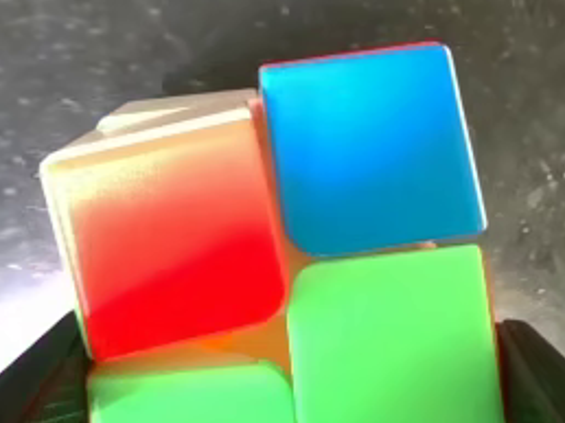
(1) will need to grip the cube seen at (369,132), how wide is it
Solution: 2.5cm
